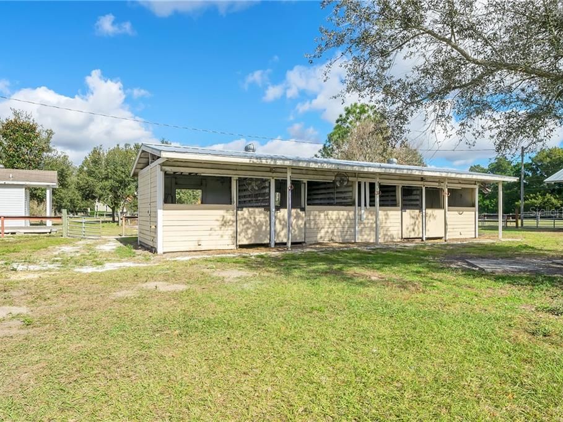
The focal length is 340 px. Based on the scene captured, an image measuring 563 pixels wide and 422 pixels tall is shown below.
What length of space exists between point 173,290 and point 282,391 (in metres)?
3.11

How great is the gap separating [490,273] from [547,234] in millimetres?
13458

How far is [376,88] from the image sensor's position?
8.43 meters

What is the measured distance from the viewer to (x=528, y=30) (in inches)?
237

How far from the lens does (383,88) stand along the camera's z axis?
8.34 metres

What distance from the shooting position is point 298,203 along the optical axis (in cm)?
1112

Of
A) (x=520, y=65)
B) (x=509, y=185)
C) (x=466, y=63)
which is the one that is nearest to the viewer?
(x=520, y=65)

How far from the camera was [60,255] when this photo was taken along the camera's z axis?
27.7ft

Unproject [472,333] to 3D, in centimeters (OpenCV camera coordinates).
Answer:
(170, 109, 312)

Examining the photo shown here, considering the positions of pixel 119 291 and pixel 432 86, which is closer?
pixel 119 291

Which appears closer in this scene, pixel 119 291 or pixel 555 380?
pixel 555 380

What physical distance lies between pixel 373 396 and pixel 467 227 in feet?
47.2

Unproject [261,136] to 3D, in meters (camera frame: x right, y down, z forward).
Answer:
(-1.40, -5.19, 23.74)

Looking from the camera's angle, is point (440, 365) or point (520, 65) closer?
point (440, 365)

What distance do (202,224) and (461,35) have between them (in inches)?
292

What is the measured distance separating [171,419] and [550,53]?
302 inches

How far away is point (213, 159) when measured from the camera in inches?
329

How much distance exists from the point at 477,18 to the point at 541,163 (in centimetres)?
4544

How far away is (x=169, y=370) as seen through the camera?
2374 mm

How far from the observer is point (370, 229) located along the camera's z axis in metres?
12.4

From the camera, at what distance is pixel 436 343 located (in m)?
2.88

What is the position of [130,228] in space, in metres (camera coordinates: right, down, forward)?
(-10.29, 1.16, 22.96)

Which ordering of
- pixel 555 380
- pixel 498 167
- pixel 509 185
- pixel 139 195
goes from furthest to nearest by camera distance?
pixel 498 167
pixel 509 185
pixel 139 195
pixel 555 380
